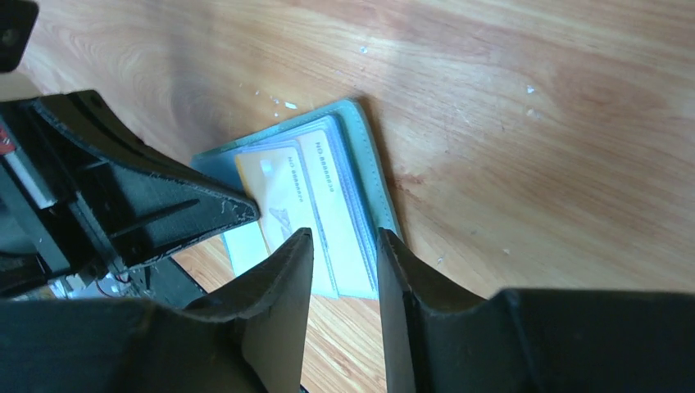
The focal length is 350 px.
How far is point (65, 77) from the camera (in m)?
0.381
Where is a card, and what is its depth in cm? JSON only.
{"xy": [346, 257], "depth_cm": 18.2}
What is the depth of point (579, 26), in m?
0.104
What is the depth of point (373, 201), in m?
0.166
